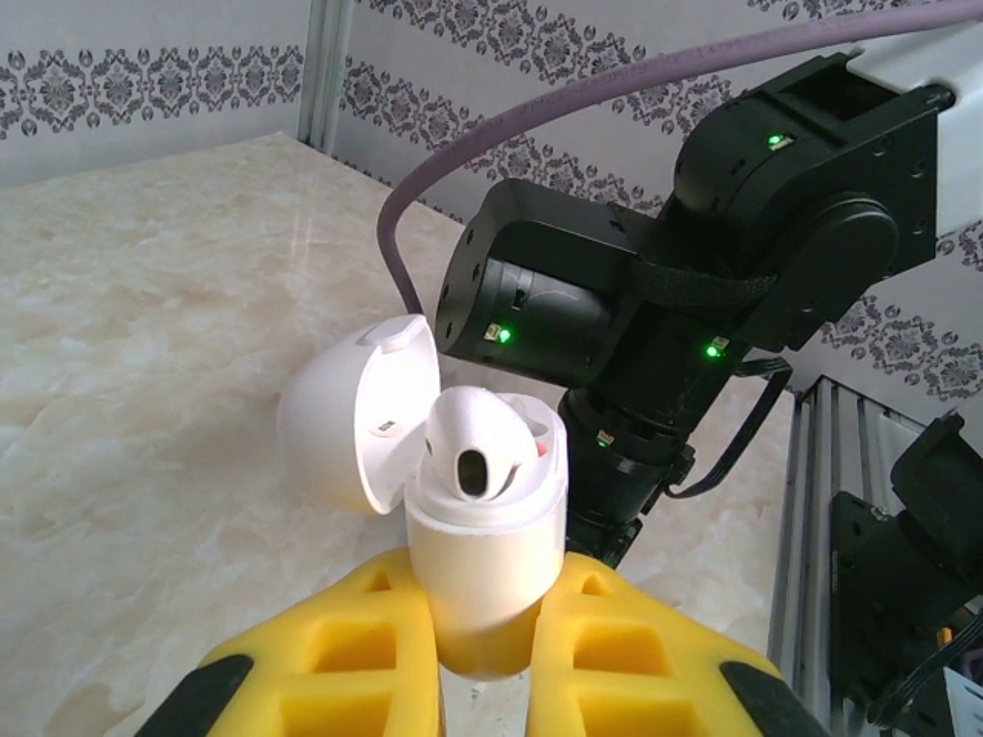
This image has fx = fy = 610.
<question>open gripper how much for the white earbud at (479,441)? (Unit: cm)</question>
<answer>1.3 centimetres.</answer>
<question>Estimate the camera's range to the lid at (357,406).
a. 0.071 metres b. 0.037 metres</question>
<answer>a.</answer>
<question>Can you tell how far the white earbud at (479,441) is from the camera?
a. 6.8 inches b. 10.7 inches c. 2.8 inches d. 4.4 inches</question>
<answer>c.</answer>
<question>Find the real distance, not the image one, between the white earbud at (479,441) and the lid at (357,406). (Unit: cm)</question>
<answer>1.5 centimetres.</answer>
